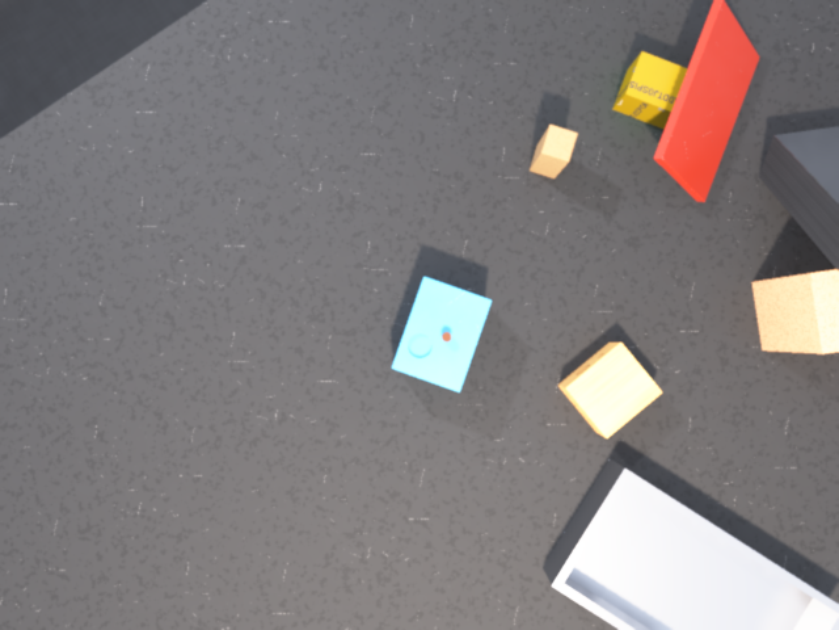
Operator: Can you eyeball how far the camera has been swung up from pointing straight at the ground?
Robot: 2 degrees
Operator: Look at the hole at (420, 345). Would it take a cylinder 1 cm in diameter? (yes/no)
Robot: Yes
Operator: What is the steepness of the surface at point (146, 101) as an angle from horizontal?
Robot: 0 degrees
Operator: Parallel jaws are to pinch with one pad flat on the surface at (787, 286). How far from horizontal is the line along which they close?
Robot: 0 degrees
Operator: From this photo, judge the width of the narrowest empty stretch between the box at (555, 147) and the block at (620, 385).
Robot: 16 cm
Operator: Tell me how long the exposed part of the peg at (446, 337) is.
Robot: 1 cm
